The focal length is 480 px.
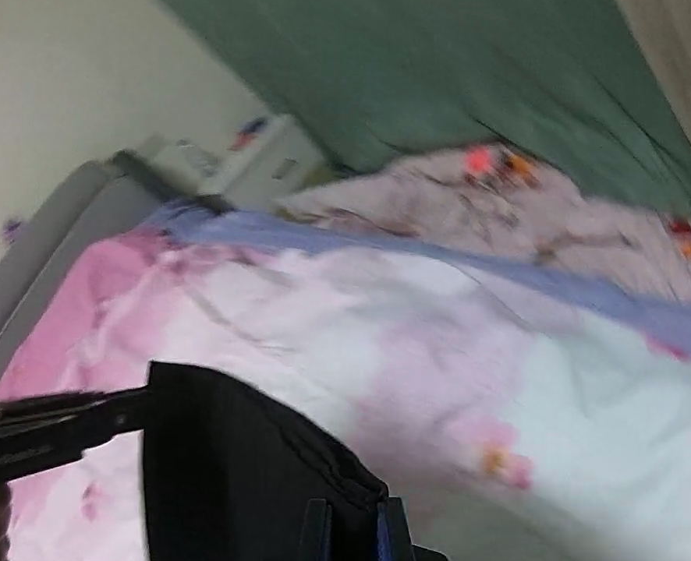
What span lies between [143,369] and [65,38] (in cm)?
163.7

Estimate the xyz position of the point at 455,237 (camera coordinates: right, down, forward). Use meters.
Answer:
(0.286, -0.120, 1.249)

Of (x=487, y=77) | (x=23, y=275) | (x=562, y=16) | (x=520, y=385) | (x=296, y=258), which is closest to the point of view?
(x=520, y=385)

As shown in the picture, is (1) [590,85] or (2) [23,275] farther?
(2) [23,275]

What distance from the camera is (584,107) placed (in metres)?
0.940

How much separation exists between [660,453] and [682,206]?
0.871m

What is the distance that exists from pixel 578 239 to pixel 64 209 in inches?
62.85

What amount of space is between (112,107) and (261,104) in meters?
0.637

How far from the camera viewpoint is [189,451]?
187 mm

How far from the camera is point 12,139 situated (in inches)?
59.00

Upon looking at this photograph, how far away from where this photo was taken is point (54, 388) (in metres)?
0.928

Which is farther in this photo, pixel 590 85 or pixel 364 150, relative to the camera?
pixel 364 150

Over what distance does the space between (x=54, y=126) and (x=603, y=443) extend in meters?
1.993

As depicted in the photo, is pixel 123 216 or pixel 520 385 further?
pixel 123 216

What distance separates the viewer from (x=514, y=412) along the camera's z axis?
0.293 m

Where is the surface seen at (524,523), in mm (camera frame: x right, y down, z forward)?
(106, 138, 241)

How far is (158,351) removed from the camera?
63.4 cm

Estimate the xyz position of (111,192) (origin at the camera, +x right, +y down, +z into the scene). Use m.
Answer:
(-0.801, -0.340, 1.524)

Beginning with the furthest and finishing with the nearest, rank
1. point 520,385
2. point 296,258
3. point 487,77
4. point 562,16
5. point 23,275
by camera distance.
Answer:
point 23,275 → point 487,77 → point 562,16 → point 296,258 → point 520,385

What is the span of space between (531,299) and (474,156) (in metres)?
1.046

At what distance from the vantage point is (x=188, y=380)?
200 mm

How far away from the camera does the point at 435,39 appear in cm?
106.7

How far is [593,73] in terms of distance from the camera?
2.797ft
